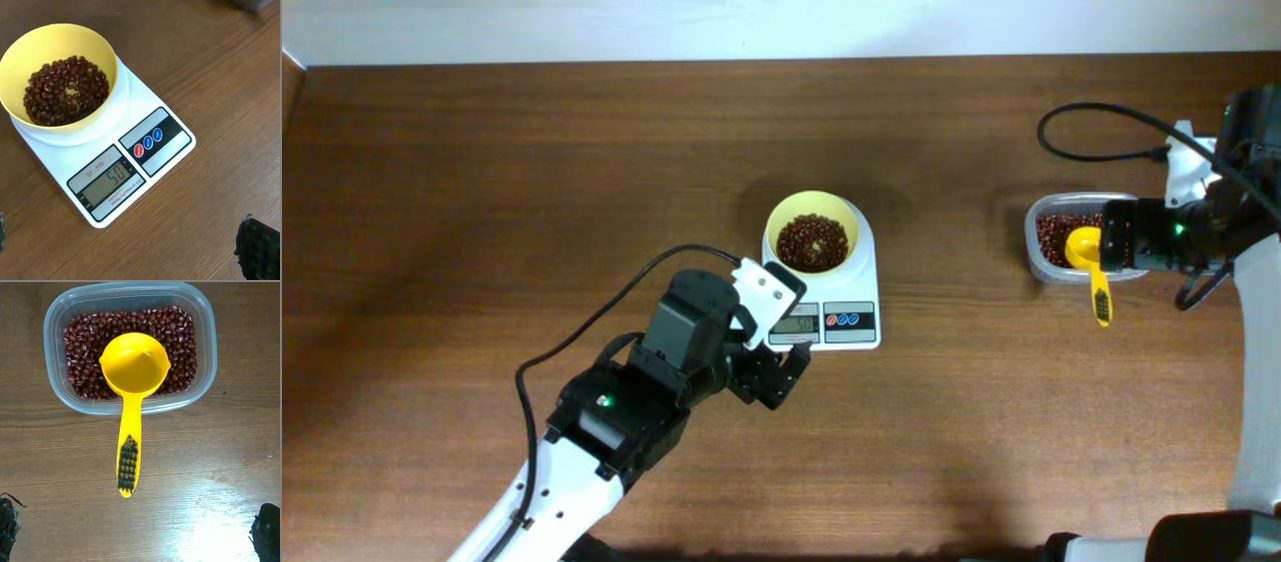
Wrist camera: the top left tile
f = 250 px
In the image from the wrist camera, what shift lines the gripper up on the beans at pixel (65, 87)? Roughly is fine.
Move 65 mm to the left and 1 mm up to align with the beans at pixel (65, 87).

After a 100 mm push forward along its pointing axis, is the end effector still shy of the beans at pixel (65, 87)? Write 1 for yes and 0 for no.
1

Looking at this frame, how far are the fingertips from the scale at pixel (143, 144)? Roughly is fine.
That's about 195 mm.

What's the horizontal offset of the bowl at pixel (62, 129) from the tool tip in this view? Roughly is fine.
57 mm to the left, approximately.

How far is the bowl at pixel (62, 129) in front of your fingers, counting only the gripper's forward direction? Roughly is fine.
The bowl at pixel (62, 129): 145 mm.

